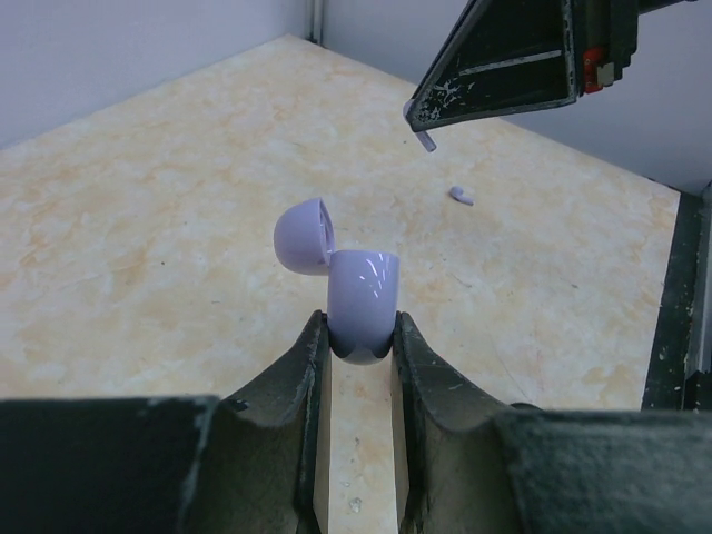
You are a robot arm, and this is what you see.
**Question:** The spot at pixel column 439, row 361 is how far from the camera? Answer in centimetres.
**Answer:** Close to 10.1 centimetres.

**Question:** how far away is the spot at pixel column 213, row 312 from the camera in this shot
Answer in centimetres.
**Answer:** Somewhere near 38.3 centimetres.

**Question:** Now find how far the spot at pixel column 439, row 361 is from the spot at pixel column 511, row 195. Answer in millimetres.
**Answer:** ~496 millimetres

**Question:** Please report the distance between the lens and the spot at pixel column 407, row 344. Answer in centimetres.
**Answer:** It's roughly 11.2 centimetres from the lens.

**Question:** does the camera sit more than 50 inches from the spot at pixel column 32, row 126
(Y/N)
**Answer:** N.

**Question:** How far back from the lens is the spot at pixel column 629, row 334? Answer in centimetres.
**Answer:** Depth: 42.4 centimetres.

